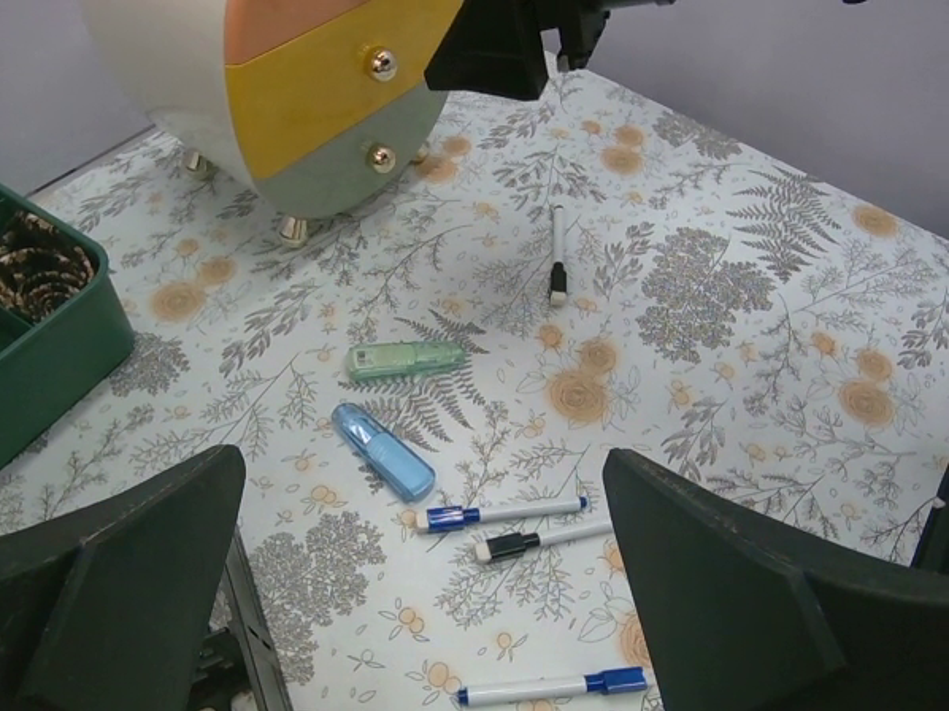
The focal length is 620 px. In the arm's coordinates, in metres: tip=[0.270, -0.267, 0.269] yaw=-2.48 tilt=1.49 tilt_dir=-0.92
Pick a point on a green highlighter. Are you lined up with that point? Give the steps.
Green highlighter: at (368, 361)
Spot straight below the gripper: (400, 666)
Offset right in the image ≈ -0.028 m
Offset up in the image ≈ 0.200 m
Image right, in the arm's axes = (cos(yaw), sin(yaw)) = (cos(-2.48), sin(-2.48)) = (-0.789, -0.614)
Image up, in the arm's axes = (-sin(yaw), cos(yaw)) = (0.614, -0.789)
Move = offset right × image right + offset up × image up = -0.028 × (-0.789, -0.614) + 0.200 × (0.614, -0.789) = (0.145, -0.141) m
Target = tip + move = (0.270, -0.267) + (0.145, -0.141) = (0.415, -0.408) m
Distance to move = √(0.145² + (-0.141)²) = 0.202 m
Lined up (within 0.02 m)? 0.202 ≥ 0.02, so no
